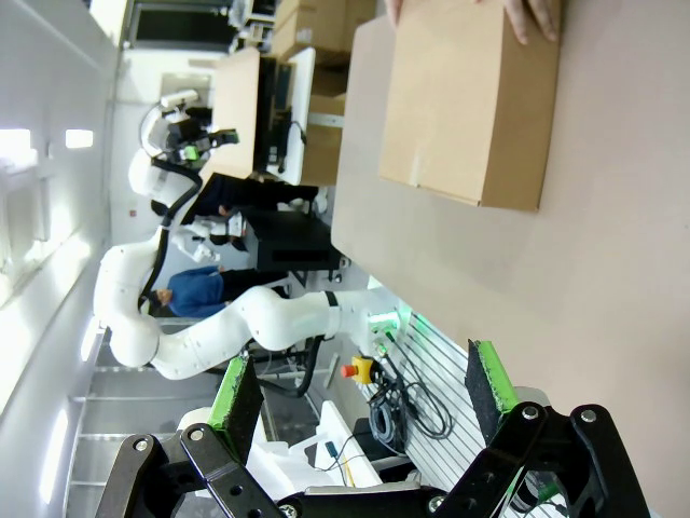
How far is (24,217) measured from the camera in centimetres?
218.6

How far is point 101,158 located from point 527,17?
530.6cm

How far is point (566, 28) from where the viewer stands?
0.367 metres

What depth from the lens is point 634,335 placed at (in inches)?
12.75

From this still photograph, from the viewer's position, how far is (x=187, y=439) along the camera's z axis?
3.66 inches

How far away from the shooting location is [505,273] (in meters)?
0.508

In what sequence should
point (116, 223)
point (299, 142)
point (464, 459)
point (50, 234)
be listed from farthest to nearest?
point (116, 223) > point (50, 234) > point (299, 142) > point (464, 459)

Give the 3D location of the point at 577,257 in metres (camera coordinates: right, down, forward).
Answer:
(0.266, -0.012, 0.397)

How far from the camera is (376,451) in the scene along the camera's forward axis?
4.082ft

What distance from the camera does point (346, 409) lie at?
3.086 metres

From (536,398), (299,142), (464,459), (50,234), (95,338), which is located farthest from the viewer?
(95,338)

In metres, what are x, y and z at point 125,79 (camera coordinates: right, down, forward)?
(-3.106, -2.658, 4.471)

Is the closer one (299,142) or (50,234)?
(299,142)

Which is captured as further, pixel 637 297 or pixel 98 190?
pixel 98 190

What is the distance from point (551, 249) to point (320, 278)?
3.109 m

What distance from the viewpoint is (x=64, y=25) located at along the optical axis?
2.381 metres

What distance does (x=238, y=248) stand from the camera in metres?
3.381

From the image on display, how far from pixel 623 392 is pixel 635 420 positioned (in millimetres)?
35

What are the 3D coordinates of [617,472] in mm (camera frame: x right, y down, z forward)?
(63, 47, 66)

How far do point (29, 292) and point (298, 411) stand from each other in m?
2.635

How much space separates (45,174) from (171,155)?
9.470 feet

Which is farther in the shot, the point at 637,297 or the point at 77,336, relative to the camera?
the point at 77,336

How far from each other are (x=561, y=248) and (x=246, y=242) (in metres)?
2.804
